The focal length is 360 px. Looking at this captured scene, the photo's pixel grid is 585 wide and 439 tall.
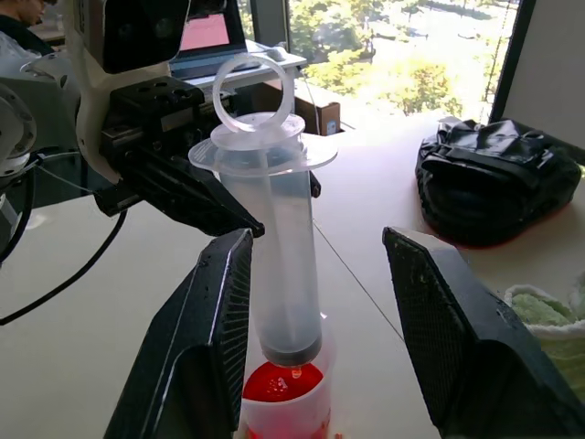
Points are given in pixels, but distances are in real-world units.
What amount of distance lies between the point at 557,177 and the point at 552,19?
548 mm

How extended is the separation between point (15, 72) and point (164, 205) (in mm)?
129

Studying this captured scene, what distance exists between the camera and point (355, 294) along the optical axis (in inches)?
15.36

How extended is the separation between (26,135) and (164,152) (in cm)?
10.3

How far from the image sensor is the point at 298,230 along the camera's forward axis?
0.522ft

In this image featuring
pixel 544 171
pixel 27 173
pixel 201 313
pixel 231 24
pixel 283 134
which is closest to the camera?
pixel 201 313

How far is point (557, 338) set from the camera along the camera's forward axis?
25.8cm

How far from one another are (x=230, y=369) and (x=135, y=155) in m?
0.13

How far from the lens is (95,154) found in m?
0.18

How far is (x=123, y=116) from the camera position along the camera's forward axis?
17.2cm

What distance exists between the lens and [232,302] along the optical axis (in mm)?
71

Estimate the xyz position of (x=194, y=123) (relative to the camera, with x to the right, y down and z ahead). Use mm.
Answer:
(-47, -48, 185)

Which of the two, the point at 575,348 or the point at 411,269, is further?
the point at 575,348

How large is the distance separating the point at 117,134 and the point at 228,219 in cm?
7.0

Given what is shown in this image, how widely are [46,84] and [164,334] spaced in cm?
19.6

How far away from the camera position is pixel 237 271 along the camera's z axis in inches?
3.11

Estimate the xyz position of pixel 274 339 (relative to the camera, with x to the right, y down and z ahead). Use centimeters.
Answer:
(-0.6, 6.3, 18.7)

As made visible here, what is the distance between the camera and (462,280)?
0.07 meters

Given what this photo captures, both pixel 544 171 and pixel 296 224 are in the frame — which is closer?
pixel 296 224

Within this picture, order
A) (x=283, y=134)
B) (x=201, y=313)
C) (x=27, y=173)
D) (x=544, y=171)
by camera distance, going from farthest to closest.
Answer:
1. (x=544, y=171)
2. (x=27, y=173)
3. (x=283, y=134)
4. (x=201, y=313)

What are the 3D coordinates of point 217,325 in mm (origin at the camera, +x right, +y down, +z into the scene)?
(-12, 19, 63)

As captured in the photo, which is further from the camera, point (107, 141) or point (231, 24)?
point (231, 24)

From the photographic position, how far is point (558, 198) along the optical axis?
1.528ft
